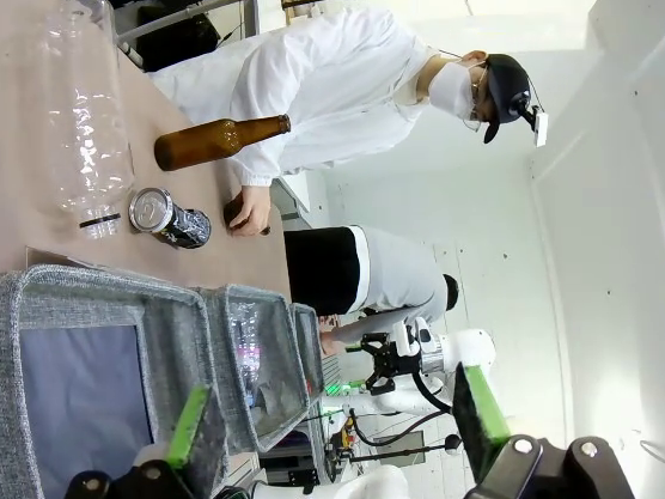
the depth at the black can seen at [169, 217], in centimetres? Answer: 47.6
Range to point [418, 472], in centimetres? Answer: 304.3
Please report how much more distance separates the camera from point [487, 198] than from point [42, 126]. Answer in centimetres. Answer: 337.5
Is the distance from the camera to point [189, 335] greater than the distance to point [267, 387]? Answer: no
